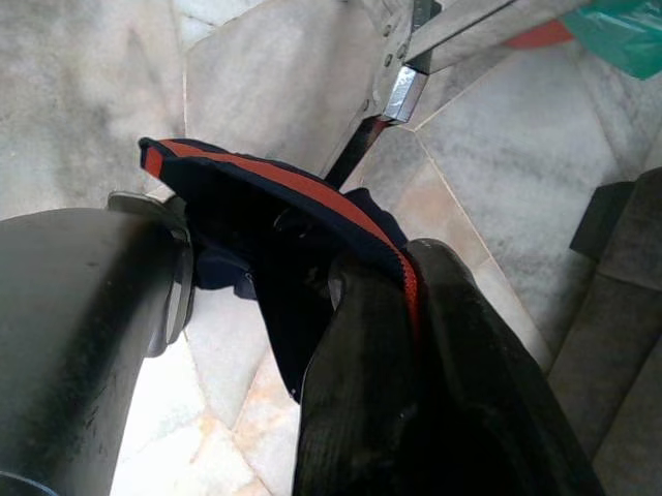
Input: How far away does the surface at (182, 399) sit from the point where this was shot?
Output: Approximately 0.587 m
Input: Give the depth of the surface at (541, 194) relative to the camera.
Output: Approximately 0.662 m
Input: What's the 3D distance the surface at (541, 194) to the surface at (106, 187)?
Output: Approximately 0.625 m
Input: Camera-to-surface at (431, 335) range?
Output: Approximately 0.063 m
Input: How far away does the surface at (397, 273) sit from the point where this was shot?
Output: Approximately 0.074 m
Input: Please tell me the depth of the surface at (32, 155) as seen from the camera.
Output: Approximately 0.474 m
